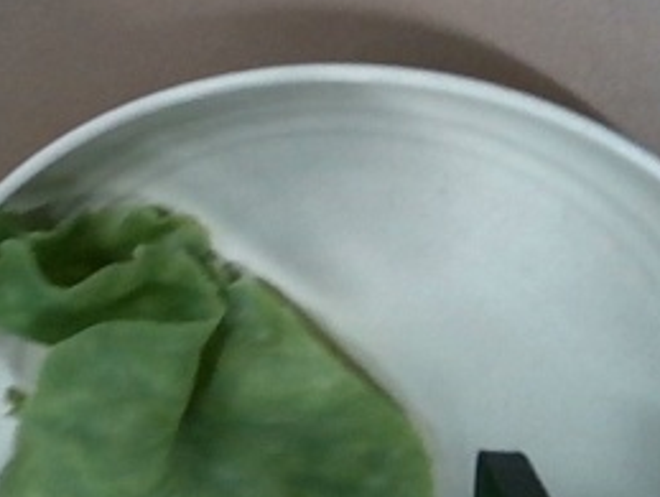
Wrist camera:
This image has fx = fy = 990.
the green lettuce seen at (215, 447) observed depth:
22.2 centimeters.
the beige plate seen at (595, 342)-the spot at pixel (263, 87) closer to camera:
The spot at pixel (263, 87).
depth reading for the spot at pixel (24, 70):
20.2 centimeters.
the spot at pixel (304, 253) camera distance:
20.9 centimeters.
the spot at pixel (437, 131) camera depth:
18.8 centimeters.
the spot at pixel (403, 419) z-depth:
21.6 centimeters.
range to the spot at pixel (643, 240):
19.6 centimeters.
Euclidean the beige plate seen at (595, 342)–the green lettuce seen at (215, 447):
8.4 centimeters.
